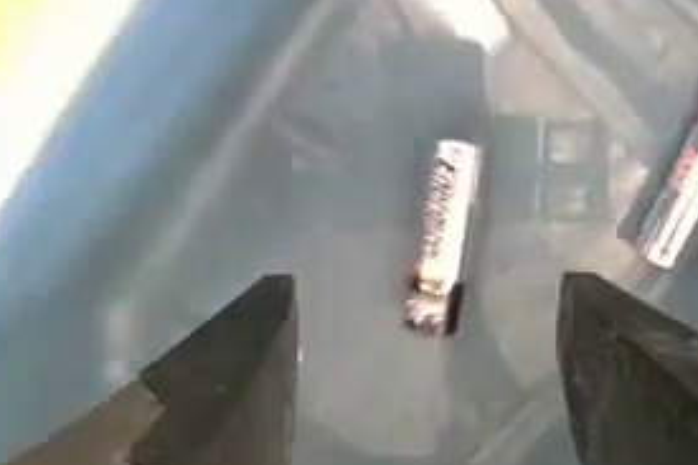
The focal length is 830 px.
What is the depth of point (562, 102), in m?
0.212
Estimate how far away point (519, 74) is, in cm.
21.3
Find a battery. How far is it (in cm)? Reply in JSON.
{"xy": [453, 168], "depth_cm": 21.6}
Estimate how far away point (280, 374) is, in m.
0.091
